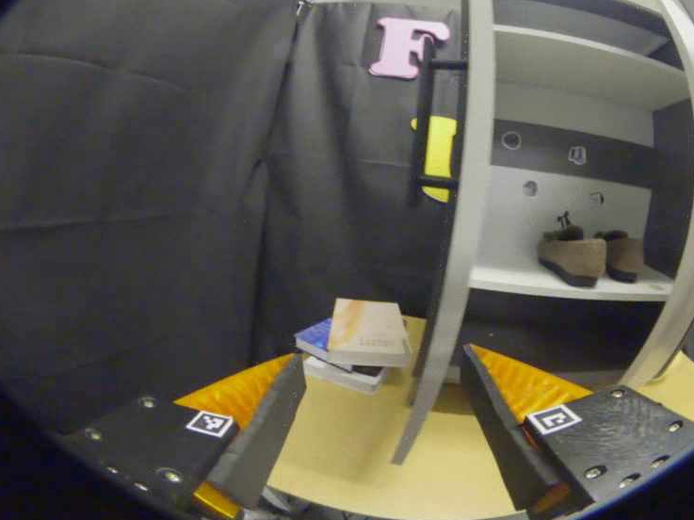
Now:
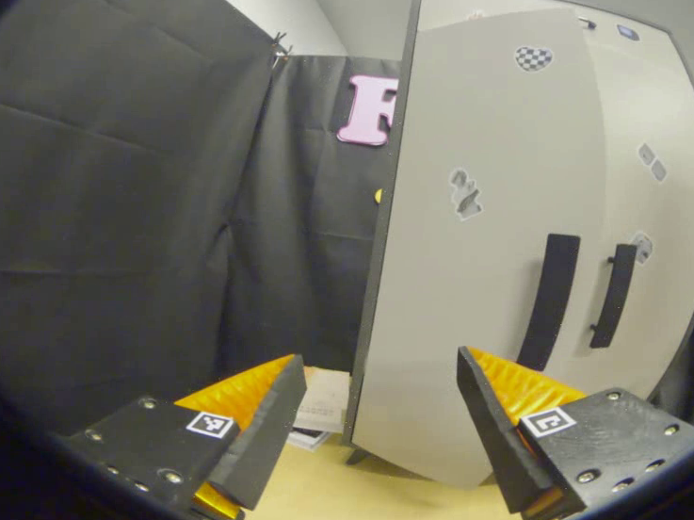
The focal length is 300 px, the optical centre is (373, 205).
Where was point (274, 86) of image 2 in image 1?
[301, 29]
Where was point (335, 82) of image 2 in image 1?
[363, 24]
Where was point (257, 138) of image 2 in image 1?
[287, 77]
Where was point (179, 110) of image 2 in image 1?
[213, 50]
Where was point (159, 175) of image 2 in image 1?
[196, 111]
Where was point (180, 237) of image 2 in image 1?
[217, 172]
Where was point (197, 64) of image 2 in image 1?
[227, 9]
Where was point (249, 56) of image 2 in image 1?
[274, 4]
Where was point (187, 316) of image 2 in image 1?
[225, 255]
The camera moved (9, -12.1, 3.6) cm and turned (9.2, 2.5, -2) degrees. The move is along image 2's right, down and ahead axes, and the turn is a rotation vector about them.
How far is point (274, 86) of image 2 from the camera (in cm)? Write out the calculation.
Same point in image 1: (301, 29)
Lens distortion: too large to triangulate
Depth ≈ 121.6 cm
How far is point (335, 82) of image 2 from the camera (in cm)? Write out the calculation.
Same point in image 1: (363, 24)
Lens distortion: too large to triangulate
Depth ≈ 117.8 cm
